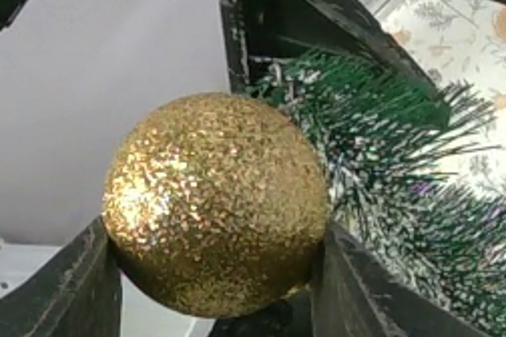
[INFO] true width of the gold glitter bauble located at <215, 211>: 35 mm
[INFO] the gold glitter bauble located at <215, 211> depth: 118 mm
